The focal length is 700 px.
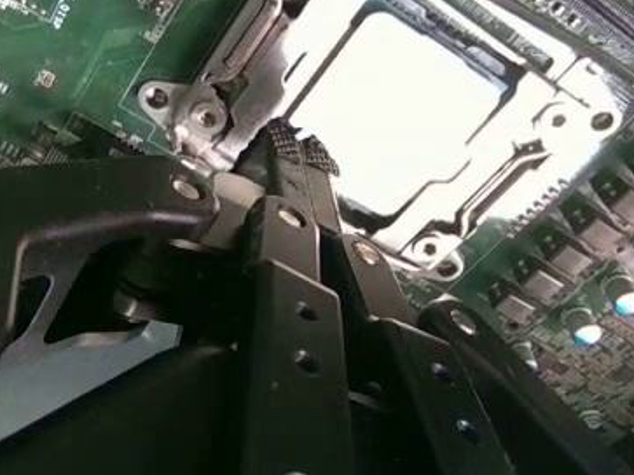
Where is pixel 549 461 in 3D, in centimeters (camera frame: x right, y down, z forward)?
(3.2, 3.1, 10.2)

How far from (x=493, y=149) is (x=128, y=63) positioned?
91 millimetres

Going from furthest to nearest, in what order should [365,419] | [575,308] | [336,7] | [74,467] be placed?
[575,308]
[336,7]
[365,419]
[74,467]

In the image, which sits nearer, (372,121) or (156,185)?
(156,185)

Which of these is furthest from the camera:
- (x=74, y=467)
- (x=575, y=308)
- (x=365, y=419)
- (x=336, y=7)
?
(x=575, y=308)

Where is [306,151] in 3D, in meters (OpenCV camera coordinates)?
(-0.003, -0.020, 0.157)

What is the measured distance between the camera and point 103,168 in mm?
102

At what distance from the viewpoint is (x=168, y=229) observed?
105 millimetres

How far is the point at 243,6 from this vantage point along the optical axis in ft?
0.499

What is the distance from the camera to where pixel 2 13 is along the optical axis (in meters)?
0.153

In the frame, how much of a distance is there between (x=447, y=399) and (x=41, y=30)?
12.5 cm

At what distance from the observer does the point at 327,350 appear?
8.9 cm

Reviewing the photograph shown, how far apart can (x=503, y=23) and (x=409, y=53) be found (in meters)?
0.024

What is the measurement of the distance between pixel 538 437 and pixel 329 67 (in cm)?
9.0

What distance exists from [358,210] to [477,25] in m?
0.055

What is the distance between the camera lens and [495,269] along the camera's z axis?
0.204 m

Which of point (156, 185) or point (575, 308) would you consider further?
point (575, 308)

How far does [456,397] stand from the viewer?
0.094 m

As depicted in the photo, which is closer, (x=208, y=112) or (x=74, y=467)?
(x=74, y=467)

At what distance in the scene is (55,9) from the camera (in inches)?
6.02

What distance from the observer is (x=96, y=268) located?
4.07 inches

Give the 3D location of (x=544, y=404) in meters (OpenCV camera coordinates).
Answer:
(0.034, 0.025, 0.110)

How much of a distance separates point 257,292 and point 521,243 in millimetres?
124
